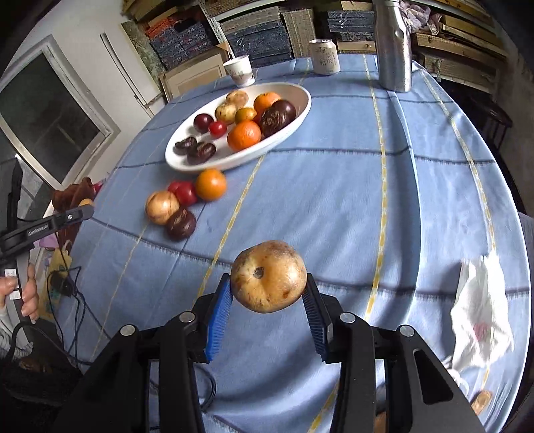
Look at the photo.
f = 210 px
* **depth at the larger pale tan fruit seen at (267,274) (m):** 0.106
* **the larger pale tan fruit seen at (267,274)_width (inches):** 1.7
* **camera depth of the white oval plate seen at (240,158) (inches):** 9.1
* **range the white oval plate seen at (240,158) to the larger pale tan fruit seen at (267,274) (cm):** 16.8
